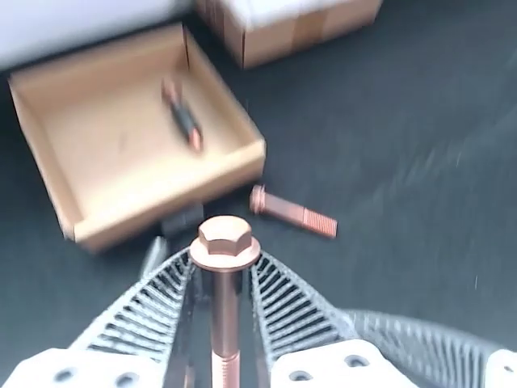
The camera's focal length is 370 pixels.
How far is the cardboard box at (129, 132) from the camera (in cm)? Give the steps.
Physical size ≈ 16.7 cm
Edges: (39, 168), (230, 92)
Size in pixels = √((230 - 39)² + (168 - 92)²) = 206 px
Depth = focal length · physical size / size in pixels = 370 · 16.7 / 206 = 30.0 cm
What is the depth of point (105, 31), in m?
0.389
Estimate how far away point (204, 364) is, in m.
0.254
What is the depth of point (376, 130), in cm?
36.7
